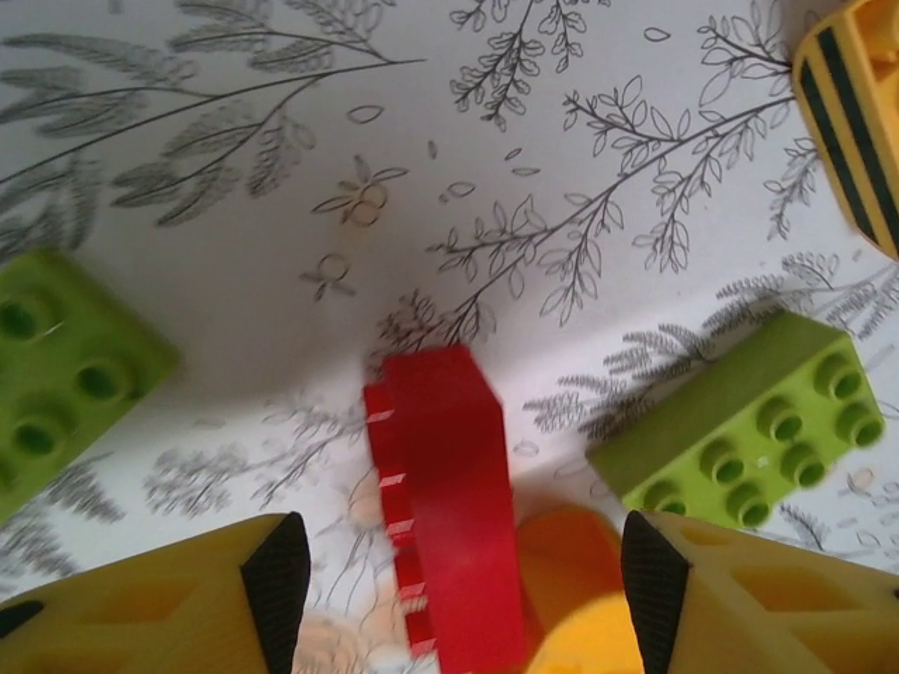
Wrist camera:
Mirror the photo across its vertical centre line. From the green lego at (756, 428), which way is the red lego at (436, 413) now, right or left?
right

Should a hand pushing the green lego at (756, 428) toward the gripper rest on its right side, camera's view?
yes

